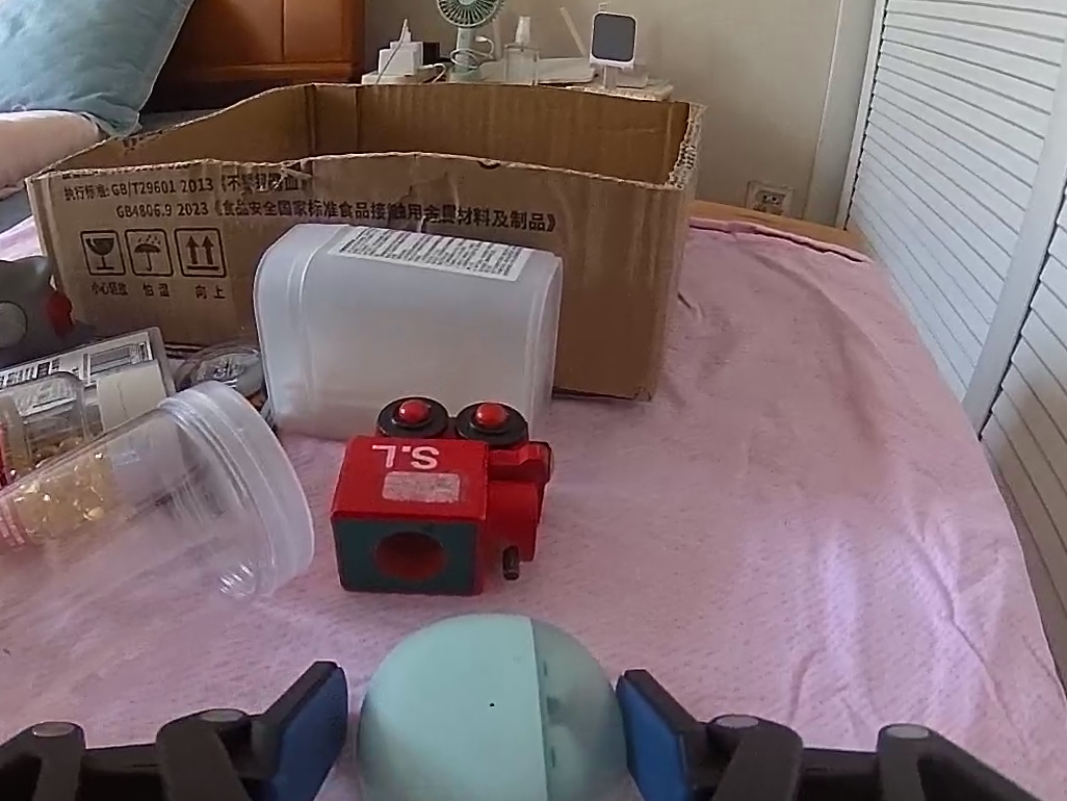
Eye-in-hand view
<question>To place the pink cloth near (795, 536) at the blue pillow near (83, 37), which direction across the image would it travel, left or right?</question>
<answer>Left.</answer>
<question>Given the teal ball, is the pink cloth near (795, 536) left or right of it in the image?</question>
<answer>Right.</answer>
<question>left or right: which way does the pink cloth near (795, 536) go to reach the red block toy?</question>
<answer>Left.</answer>
